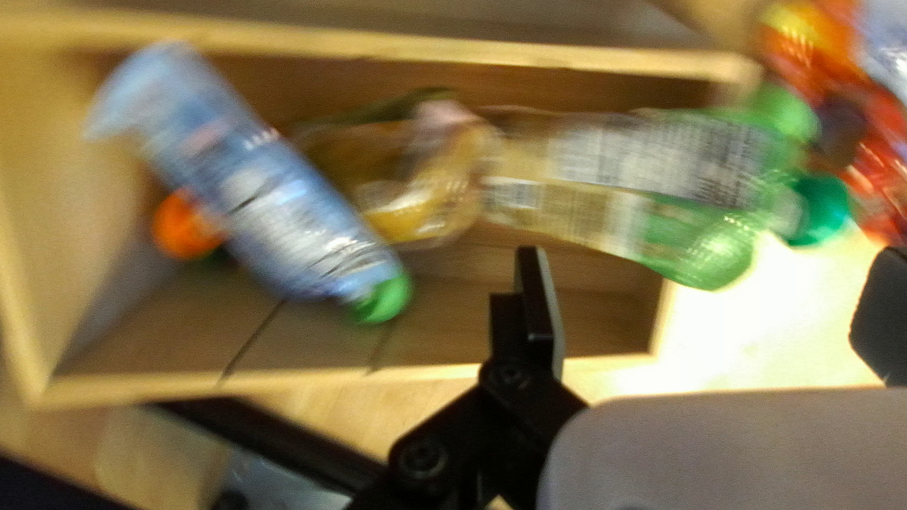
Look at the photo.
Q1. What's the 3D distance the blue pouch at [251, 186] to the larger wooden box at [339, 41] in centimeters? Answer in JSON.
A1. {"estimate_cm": 6.6}

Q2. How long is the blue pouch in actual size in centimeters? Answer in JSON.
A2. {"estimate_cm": 15.3}

